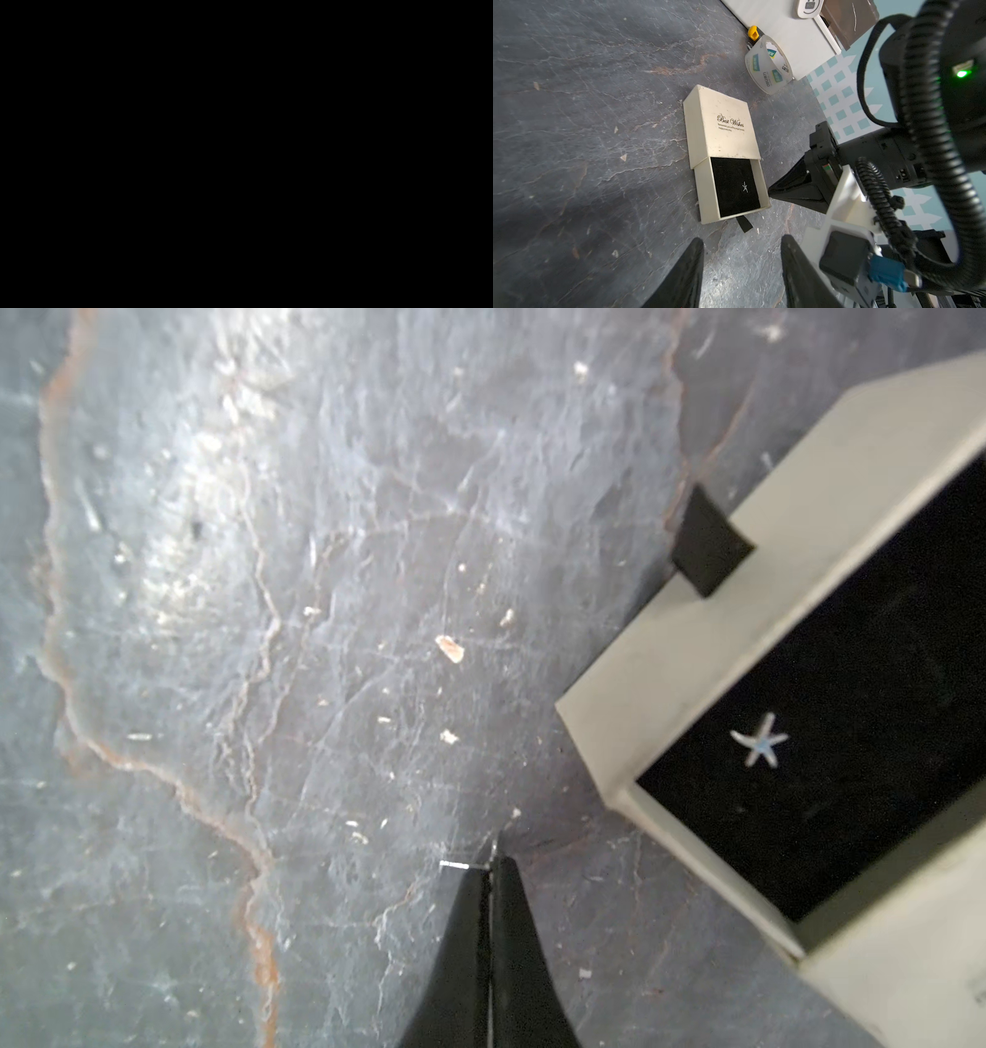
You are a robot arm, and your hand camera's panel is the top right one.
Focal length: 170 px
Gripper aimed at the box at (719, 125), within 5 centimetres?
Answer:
yes
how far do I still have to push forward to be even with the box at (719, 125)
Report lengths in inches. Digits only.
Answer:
4
